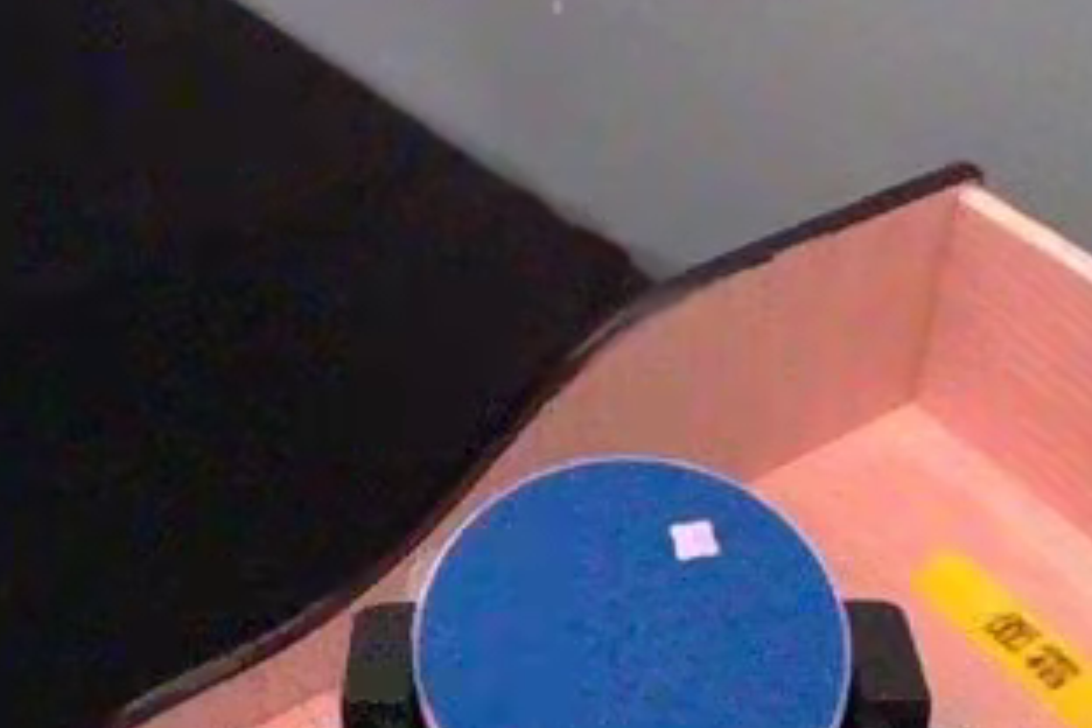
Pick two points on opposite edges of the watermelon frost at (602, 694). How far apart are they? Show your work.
Physical span ≈ 4.4 cm
Endpoints: (423, 700), (849, 686)
Span in the image = √((849 − 423)² + (700 − 686)²) = 426 px
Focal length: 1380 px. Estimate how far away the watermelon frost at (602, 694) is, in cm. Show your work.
Distance from the camera = focal length × physical span / span in the image = 1380 × 4.4 / 426 = 14.3 cm
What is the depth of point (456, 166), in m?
0.528
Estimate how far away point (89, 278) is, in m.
0.466
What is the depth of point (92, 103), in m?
0.566
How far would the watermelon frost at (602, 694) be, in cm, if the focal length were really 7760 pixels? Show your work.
Distance from the camera = focal length × physical span / span in the image = 7760 × 4.4 / 426 = 80.2 cm
